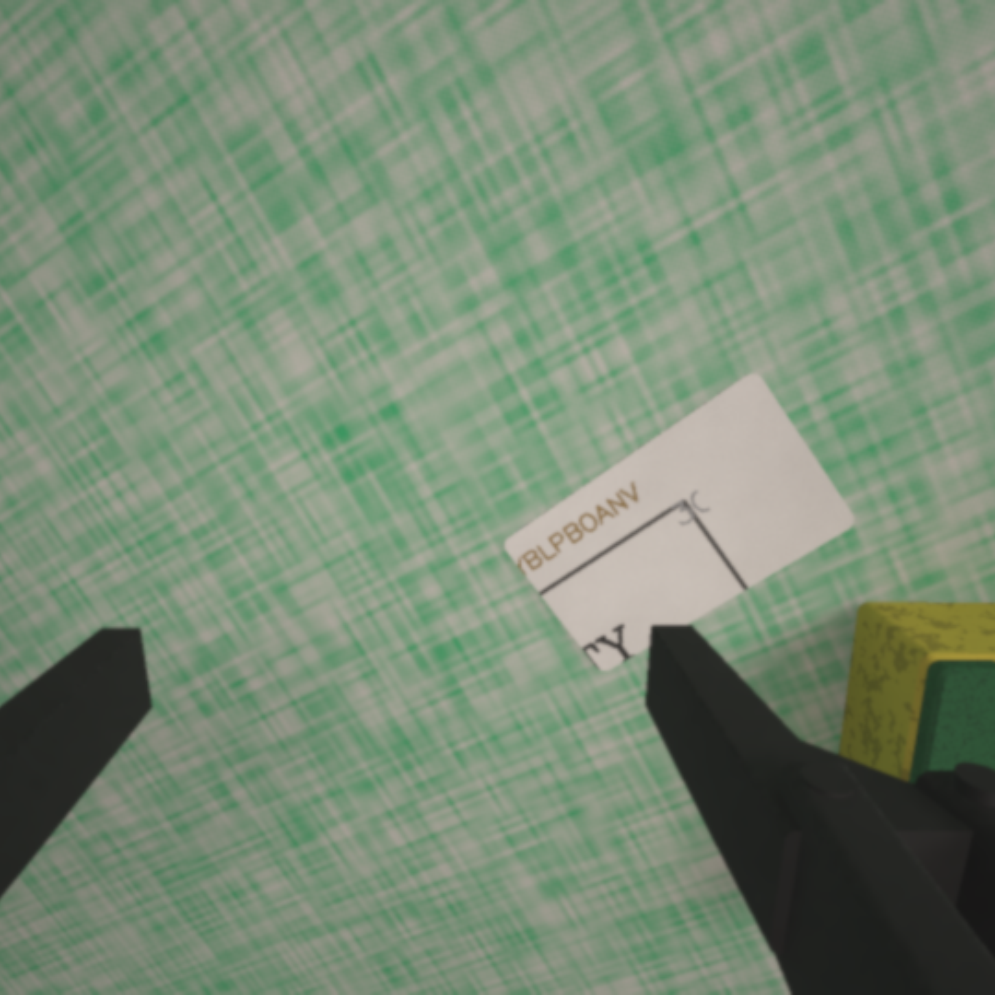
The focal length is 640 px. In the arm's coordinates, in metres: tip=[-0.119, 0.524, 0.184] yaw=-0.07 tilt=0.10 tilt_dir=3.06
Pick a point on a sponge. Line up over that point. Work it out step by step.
Sponge: pixel (984, 697)
Going straight down, the gripper lands at: (452, 509)
Gap right in the image ≈ 0.129 m
Gap up in the image ≈ -0.032 m
Image right, in the arm's axes = (cos(yaw), sin(yaw)) = (cos(-0.07), sin(-0.07)) = (0.998, -0.070)
Image up, in the arm's axes = (-sin(yaw), cos(yaw)) = (0.070, 0.998)
Move = gap right · image right + gap up · image up = 0.129 · (0.998, -0.070) + (-0.032) · (0.070, 0.998) = (0.127, -0.041) m
Goal = tip + move = (-0.119, 0.524) + (0.127, -0.041) = (0.008, 0.483) m
Length of the move = √(0.127² + (-0.041)²) = 0.133 m
Lined up already (within 0.02 m)? 0.133 ≥ 0.02, so no
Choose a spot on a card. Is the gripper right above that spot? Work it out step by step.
Card: pixel (680, 524)
Going straight down, the gripper lands at: (452, 509)
Gap right in the image ≈ 0.067 m
Gap up in the image ≈ -0.003 m
Image right, in the arm's axes = (cos(yaw), sin(yaw)) = (cos(-0.07), sin(-0.07)) = (0.998, -0.070)
Image up, in the arm's axes = (-sin(yaw), cos(yaw)) = (0.070, 0.998)
Move = gap right · image right + gap up · image up = 0.067 · (0.998, -0.070) + (-0.003) · (0.070, 0.998) = (0.067, -0.008) m
Goal = tip + move = (-0.119, 0.524) + (0.067, -0.008) = (-0.052, 0.516) m
Length of the move = √(0.067² + (-0.008)²) = 0.067 m
Lined up (within 0.02 m)? 0.067 ≥ 0.02, so no
